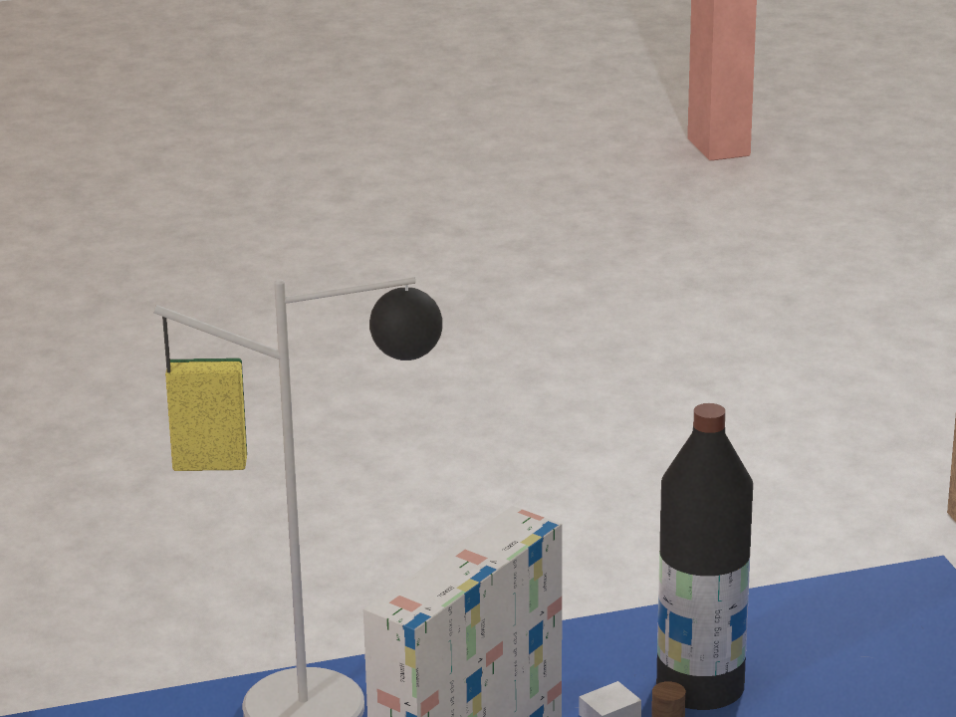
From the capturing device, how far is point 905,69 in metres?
5.748

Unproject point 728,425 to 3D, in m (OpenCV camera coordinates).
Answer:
(0.437, 0.117, 4.154)

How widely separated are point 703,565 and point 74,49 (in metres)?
4.008

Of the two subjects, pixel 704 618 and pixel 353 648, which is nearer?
pixel 704 618

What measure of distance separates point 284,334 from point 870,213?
2.995 meters

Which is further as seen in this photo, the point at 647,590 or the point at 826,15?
the point at 826,15

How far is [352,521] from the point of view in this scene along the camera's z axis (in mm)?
3881

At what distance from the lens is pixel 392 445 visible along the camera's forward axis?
4.107 meters

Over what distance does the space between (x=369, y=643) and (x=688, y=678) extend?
0.442 metres

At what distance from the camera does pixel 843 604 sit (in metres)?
2.513

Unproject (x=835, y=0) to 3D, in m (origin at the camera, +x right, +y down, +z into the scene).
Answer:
(0.932, -0.935, 6.219)

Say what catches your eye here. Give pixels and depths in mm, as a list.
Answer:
- block (609, 702): 2324 mm
- sponge (206, 414): 2201 mm

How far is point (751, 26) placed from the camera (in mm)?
5123

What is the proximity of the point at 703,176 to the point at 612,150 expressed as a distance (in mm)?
245

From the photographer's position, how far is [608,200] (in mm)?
5053

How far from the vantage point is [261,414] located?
13.828 ft

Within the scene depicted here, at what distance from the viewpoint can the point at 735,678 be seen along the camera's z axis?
2.346 meters

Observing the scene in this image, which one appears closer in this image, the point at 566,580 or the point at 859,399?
the point at 566,580
